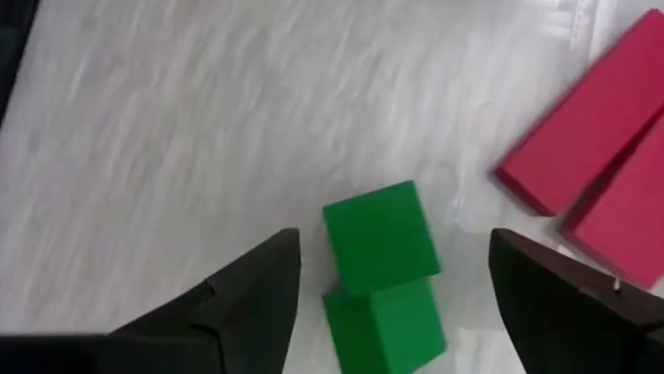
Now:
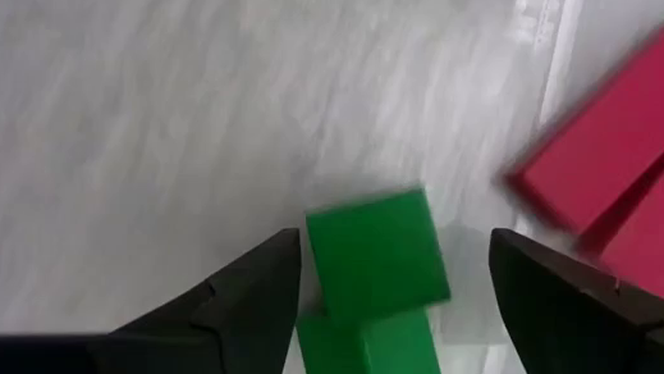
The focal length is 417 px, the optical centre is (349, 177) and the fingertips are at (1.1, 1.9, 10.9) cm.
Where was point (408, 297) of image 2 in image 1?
[410, 273]
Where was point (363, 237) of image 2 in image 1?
[366, 225]
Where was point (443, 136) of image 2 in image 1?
[437, 141]
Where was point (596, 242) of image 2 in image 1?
[570, 222]
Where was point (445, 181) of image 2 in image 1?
[442, 179]
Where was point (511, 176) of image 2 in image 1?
[498, 170]
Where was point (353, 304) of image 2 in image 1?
[362, 276]
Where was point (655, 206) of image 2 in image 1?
[623, 188]
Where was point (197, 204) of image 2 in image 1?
[238, 206]
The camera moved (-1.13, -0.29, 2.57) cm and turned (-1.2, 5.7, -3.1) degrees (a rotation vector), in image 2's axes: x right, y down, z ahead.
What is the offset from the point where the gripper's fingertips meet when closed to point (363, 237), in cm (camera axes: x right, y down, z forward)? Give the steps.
Match in image 1: (366, 225)
Lens distortion: small
Without the rotation = (366, 225) rotated by (1.2, -5.7, 3.1) degrees = (322, 216)
Parallax in x = 322 − 363 = -41 px
Pixels from centre = 322 − 349 = -27 px
Depth = (focal length × move right − pixels from centre × move ahead) / parallax = (417 × (-1.13) − (-27) × 2.57) / (-41) = (-471.21 − (-69.39)) / (-41) = -401.82 / (-41) = 9.8 cm
Right of the camera = (x − centre x) × depth / focal length = (363 − 349) × 9.8 / 417 = 0.3 cm
Down from the camera = (y − centre y) × depth / focal length = (237 − 177) × 9.8 / 417 = 1.4 cm
Offset = (right, down, depth) − fingertips = (0.3, 1.4, 9.8) − (1.1, 1.9, 10.9) = (-0.8, -0.5, -1.1) cm
Between the fingers? yes
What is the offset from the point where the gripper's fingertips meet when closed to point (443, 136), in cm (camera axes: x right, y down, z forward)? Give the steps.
Match in image 1: (437, 141)
Lens distortion: small
Without the rotation = (437, 141) rotated by (1.2, -5.7, 3.1) degrees = (397, 136)
Parallax in x = 397 − 443 = -46 px
Pixels from centre = 397 − 349 = 48 px
Depth = (focal length × move right − pixels from centre × move ahead) / parallax = (417 × (-1.13) − 48 × 2.57) / (-46) = (-471.21 − 123.36) / (-46) = -594.57 / (-46) = 12.9 cm
Right of the camera = (x − centre x) × depth / focal length = (443 − 349) × 12.9 / 417 = 2.9 cm
Down from the camera = (y − centre y) × depth / focal length = (136 − 177) × 12.9 / 417 = -1.3 cm
Offset = (right, down, depth) − fingertips = (2.9, -1.3, 12.9) − (1.1, 1.9, 10.9) = (1.8, -3.2, 2.0) cm
Between the fingers? no
